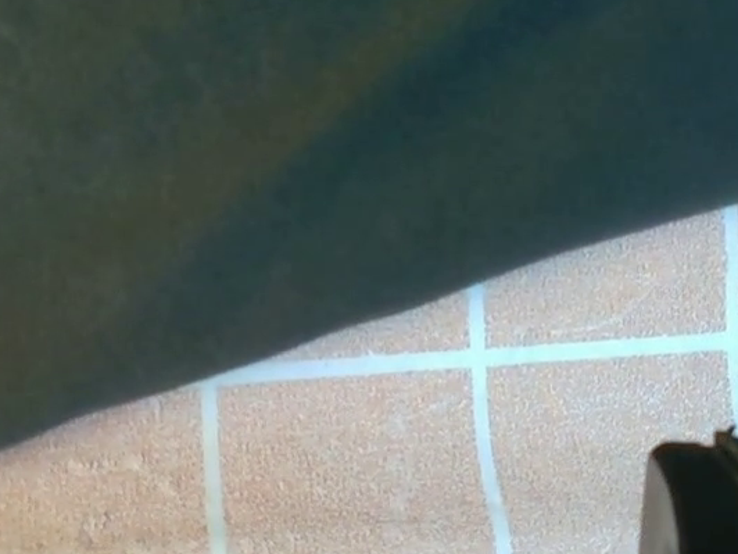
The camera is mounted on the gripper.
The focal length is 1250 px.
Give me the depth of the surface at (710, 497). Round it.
10 cm

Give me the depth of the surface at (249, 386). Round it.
22 cm

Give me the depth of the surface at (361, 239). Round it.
21 cm

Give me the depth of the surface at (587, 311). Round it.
23 cm

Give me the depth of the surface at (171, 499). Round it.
22 cm

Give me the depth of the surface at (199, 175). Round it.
20 cm

